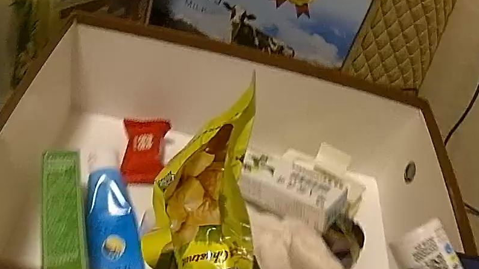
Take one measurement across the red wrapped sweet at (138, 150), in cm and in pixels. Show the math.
Real size: about 3.5 cm
Opposite edges: (125, 150), (163, 152)
Size in pixels = sqrt((163 - 125)^2 + (152 - 150)^2) = 38 px
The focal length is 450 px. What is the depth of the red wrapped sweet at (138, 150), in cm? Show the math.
Distance = focal length * real size / size in pixels = 450 * 3.5 / 38 = 41.4 cm
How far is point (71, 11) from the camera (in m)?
0.38
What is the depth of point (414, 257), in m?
0.18
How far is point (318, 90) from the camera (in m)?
0.40
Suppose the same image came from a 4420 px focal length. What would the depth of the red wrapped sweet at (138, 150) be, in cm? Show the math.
Distance = focal length * real size / size in pixels = 4420 * 3.5 / 38 = 407.1 cm
